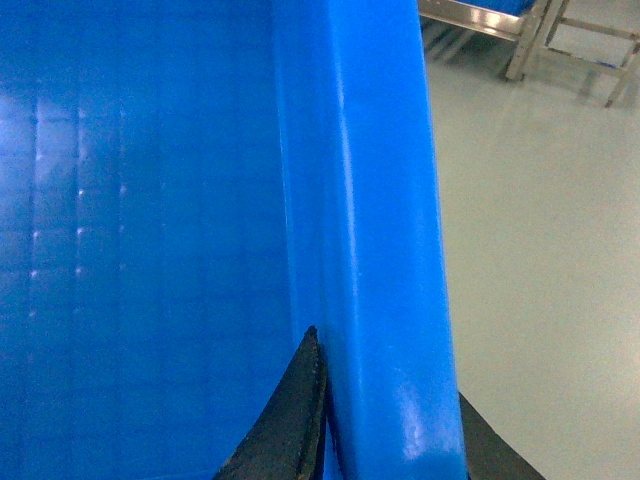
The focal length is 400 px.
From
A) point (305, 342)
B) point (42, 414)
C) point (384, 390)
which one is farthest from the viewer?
point (42, 414)

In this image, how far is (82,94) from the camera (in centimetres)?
22.5

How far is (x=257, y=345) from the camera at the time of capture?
0.209 m

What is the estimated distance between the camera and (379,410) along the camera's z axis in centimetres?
6.1

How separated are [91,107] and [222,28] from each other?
0.291 ft

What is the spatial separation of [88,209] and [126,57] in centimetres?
9.2

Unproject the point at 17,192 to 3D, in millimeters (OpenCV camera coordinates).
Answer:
(-166, -30, 214)

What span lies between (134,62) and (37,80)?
0.054m

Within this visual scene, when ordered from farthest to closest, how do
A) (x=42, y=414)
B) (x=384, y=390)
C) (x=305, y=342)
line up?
(x=42, y=414) → (x=305, y=342) → (x=384, y=390)

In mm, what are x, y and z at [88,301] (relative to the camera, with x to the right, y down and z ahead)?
(-124, 28, 207)

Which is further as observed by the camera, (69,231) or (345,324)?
(69,231)

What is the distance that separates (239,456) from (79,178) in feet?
0.686

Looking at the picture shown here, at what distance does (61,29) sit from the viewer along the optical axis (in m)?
0.232

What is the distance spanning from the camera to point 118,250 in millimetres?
212

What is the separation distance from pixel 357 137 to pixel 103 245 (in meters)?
0.192

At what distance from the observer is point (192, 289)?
8.32 inches

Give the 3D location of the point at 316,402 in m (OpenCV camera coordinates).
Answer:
(-0.002, 0.026, 0.066)

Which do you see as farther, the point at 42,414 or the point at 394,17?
the point at 42,414

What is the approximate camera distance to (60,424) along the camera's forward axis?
7.70 inches

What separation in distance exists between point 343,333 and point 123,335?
0.585 feet

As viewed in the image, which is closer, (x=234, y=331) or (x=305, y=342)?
(x=305, y=342)

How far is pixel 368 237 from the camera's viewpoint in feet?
0.209

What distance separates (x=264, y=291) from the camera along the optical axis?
21.4cm
